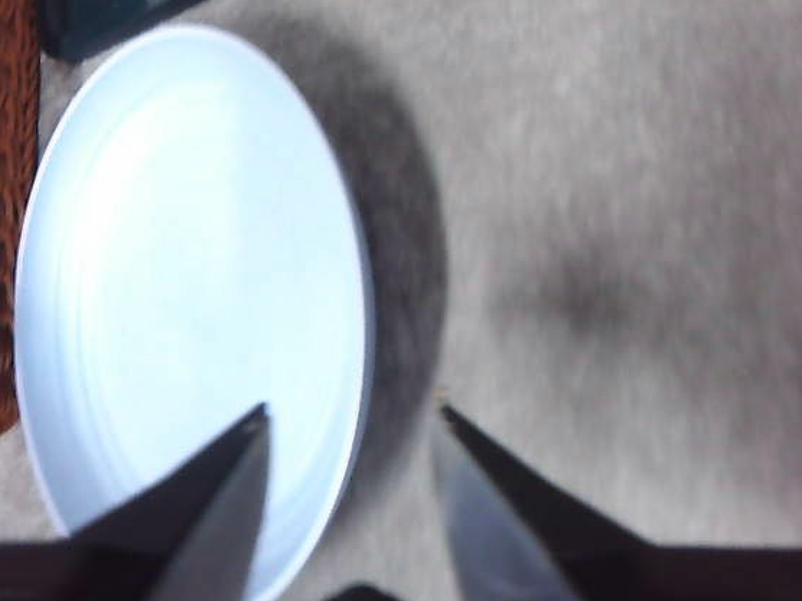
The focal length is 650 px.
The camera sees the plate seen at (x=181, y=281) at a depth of 252 mm.
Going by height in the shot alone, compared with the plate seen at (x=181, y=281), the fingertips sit lower.
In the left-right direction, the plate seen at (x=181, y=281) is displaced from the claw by 67 mm left.
